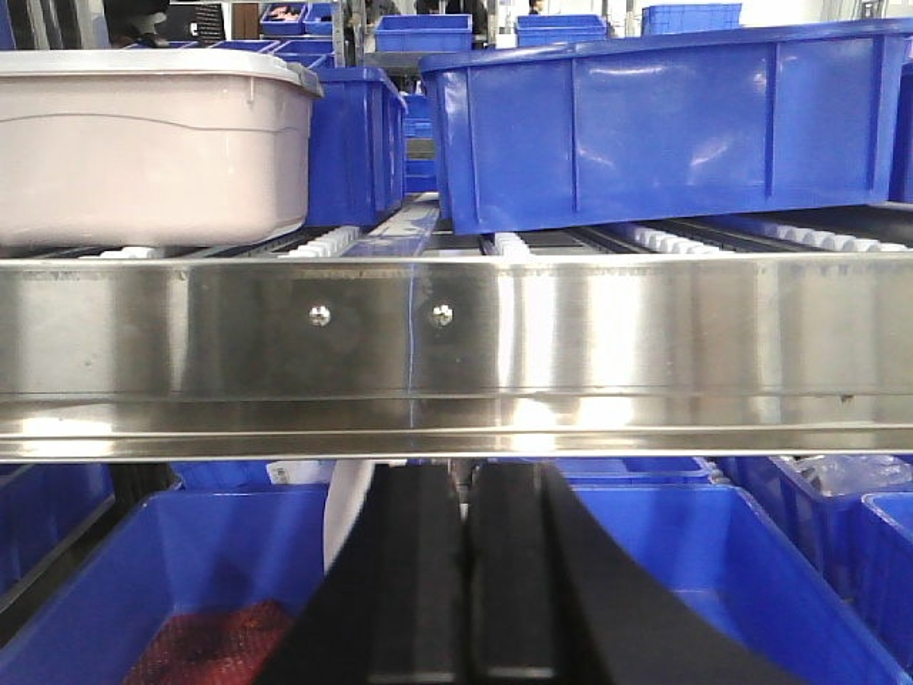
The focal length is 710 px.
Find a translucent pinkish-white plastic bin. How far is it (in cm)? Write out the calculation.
Pixel: (150, 144)
Edge pixels: (158, 50), (161, 245)
Size in pixels = sqrt((161 - 158)^2 + (245 - 50)^2) = 195 px
True size: about 15.3 cm
Distance = focal length * true size / size in pixels = 710 * 15.3 / 195 = 55.7 cm
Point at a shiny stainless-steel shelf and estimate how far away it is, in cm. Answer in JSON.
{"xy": [569, 351], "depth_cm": 33.6}
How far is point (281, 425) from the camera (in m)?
0.35
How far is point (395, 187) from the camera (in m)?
0.98
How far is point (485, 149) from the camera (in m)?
0.68
